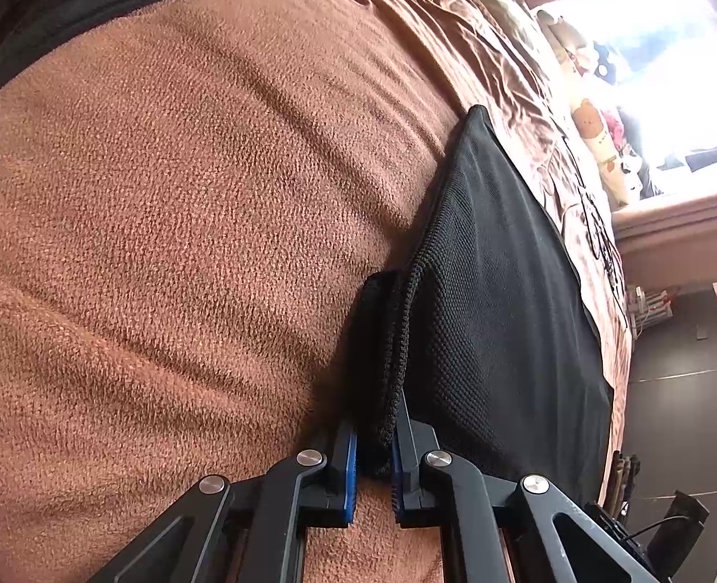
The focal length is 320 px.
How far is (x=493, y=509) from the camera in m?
0.057

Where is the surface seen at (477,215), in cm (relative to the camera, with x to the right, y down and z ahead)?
(7.3, -4.8, 18.4)

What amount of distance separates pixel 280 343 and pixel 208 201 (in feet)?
0.184

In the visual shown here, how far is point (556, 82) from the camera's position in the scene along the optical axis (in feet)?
2.437

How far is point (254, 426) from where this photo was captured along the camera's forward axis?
3.63 inches

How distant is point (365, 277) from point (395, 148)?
0.287 ft

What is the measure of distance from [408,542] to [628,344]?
933 mm

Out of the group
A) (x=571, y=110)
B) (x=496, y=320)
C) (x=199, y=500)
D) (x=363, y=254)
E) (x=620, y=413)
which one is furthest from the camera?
(x=571, y=110)

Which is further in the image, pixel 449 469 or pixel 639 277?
pixel 639 277

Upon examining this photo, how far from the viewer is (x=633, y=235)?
1252 millimetres

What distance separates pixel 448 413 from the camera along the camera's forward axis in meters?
0.125

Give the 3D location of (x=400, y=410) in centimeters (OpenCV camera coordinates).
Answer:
(1.4, 3.9, 9.8)

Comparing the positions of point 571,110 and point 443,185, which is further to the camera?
point 571,110

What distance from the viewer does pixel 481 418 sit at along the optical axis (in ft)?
0.460

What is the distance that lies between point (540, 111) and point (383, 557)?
68.1 cm

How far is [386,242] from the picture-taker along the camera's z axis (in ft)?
0.494

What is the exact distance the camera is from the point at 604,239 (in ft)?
2.207

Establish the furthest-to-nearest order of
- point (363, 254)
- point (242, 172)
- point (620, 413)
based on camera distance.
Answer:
point (620, 413)
point (363, 254)
point (242, 172)

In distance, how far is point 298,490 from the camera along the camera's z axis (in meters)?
0.062

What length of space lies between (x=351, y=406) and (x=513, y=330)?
0.125m

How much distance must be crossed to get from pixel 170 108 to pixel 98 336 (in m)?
0.087

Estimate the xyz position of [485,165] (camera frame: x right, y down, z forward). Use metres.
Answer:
(0.099, -0.101, 0.222)

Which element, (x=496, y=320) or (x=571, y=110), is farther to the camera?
(x=571, y=110)
